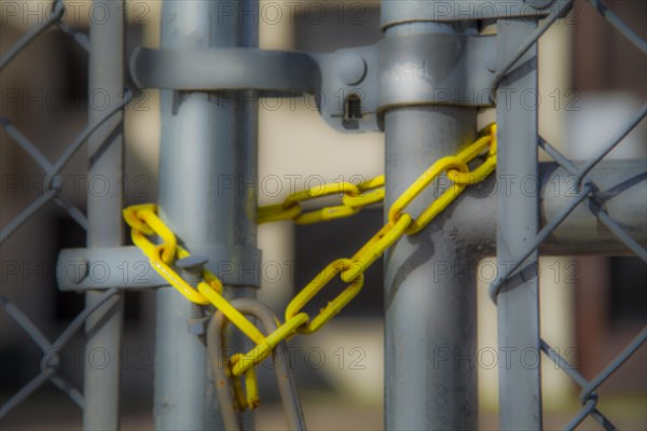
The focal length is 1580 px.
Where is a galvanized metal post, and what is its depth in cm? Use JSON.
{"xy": [427, 270], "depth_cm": 79.2}
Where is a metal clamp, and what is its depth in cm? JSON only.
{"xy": [338, 73], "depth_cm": 80.9}
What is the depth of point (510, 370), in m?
0.77
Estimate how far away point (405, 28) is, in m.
0.79
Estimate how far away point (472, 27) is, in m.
0.80
